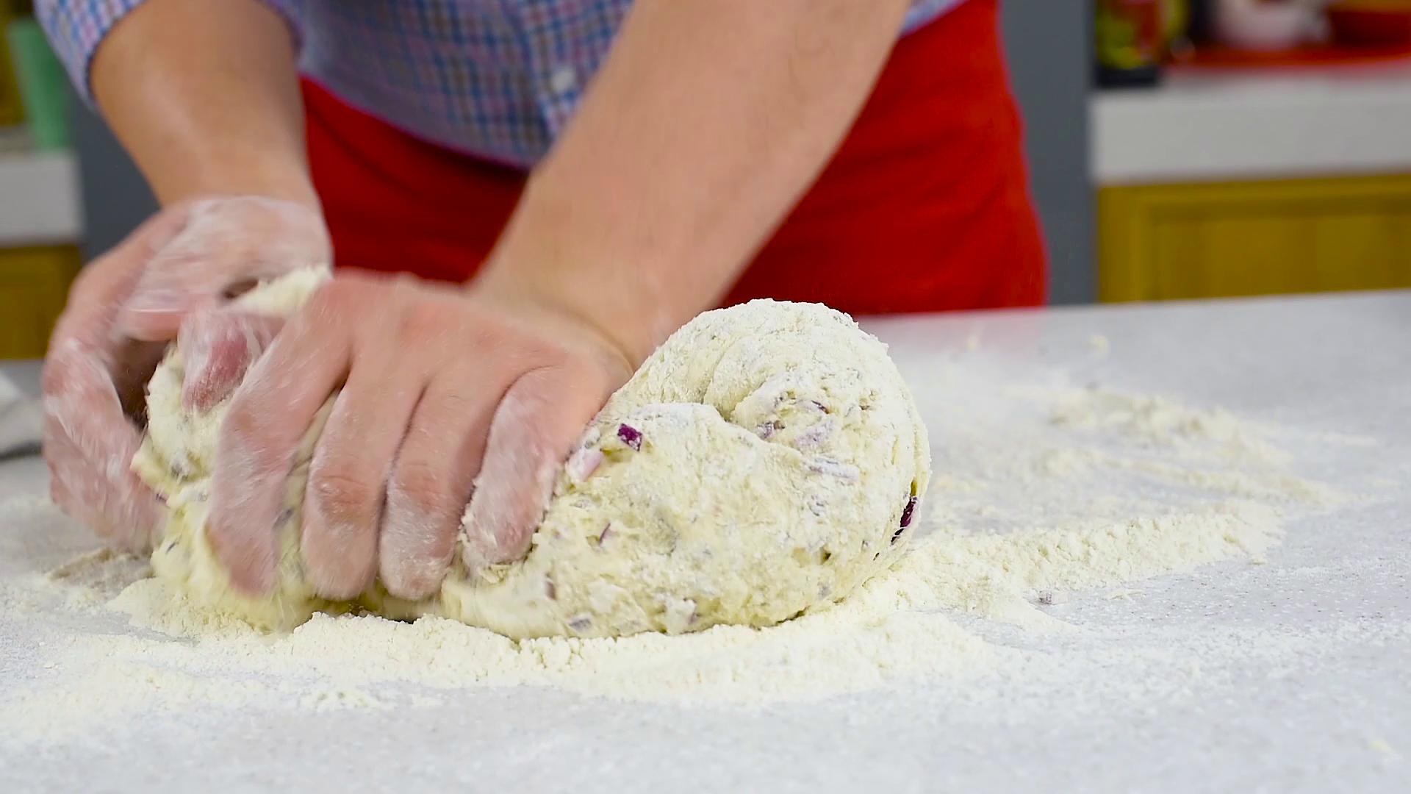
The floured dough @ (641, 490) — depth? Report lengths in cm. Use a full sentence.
In this image, the depth of the floured dough @ (641, 490) is roughly 77.9 centimeters.

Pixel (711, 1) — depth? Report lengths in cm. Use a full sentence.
In this image, the depth of pixel (711, 1) is roughly 89.3 centimeters.

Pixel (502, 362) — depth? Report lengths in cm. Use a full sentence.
In this image, the depth of pixel (502, 362) is roughly 80.0 centimeters.

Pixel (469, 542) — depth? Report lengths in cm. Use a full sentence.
In this image, the depth of pixel (469, 542) is roughly 78.8 centimeters.

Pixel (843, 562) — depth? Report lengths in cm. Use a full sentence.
In this image, the depth of pixel (843, 562) is roughly 78.2 centimeters.

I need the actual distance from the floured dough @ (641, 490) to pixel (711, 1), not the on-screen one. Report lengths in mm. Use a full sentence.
The distance of the floured dough @ (641, 490) from pixel (711, 1) is about 237 millimeters.

